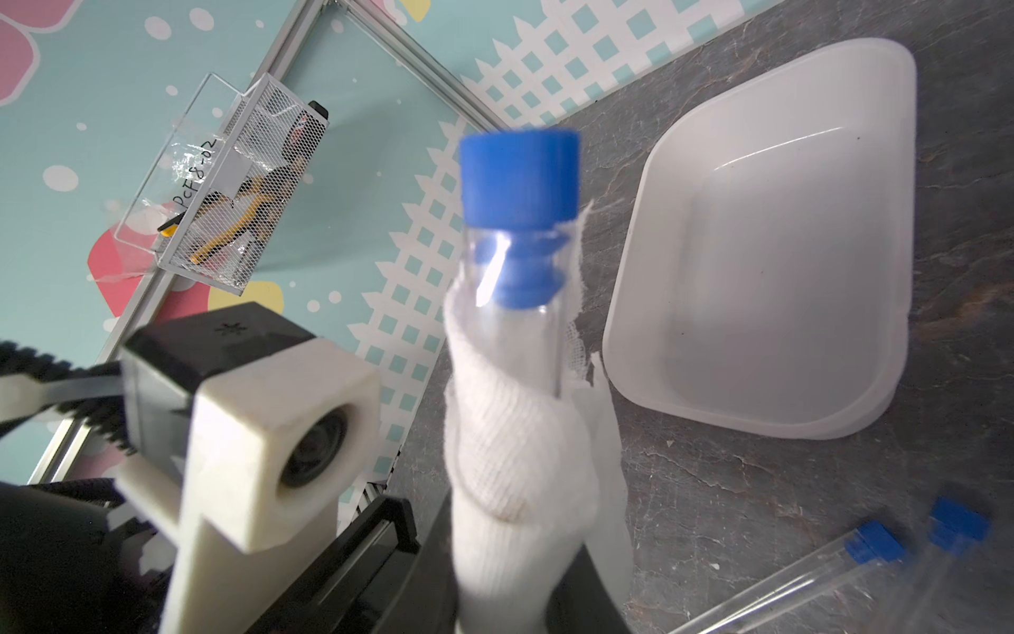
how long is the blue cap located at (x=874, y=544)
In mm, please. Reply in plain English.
At full length, the blue cap located at (x=874, y=544) measures close to 21 mm.

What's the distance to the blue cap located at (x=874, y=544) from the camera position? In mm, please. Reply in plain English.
From the lens, the blue cap located at (x=874, y=544) is about 179 mm away.

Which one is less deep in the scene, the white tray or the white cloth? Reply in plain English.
Comparing the white tray and the white cloth, the smaller distance from the camera belongs to the white cloth.

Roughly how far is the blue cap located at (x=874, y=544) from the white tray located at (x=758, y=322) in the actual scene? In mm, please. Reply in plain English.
The Euclidean distance from the blue cap located at (x=874, y=544) to the white tray located at (x=758, y=322) measures 133 mm.

